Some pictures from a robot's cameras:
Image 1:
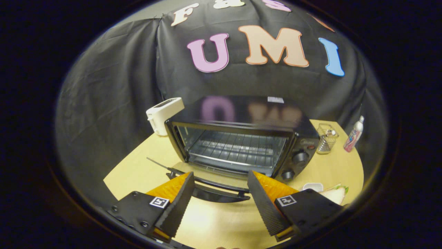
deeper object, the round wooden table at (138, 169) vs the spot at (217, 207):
The round wooden table at (138, 169)
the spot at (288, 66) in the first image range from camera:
0.436 m
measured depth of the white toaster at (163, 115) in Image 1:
0.478 m
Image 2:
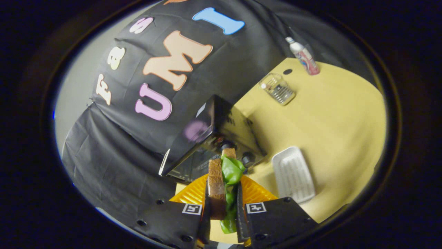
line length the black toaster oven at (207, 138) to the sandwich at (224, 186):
0.133 m
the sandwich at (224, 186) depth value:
0.096 m
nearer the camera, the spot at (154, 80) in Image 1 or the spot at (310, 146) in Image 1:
The spot at (310, 146) in Image 1
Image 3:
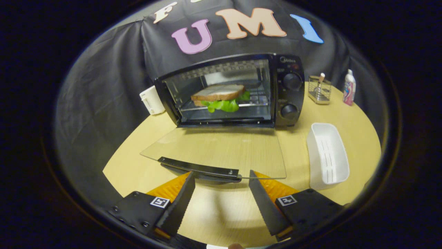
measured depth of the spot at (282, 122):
0.236 m
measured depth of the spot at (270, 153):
0.217 m
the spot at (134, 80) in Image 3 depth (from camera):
0.566 m
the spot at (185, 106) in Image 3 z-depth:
0.320 m
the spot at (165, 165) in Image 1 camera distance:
0.362 m
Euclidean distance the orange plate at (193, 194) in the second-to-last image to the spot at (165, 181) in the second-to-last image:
0.984 m
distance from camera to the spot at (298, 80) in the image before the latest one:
0.363 m
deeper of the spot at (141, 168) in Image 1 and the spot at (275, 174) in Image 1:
The spot at (141, 168) in Image 1
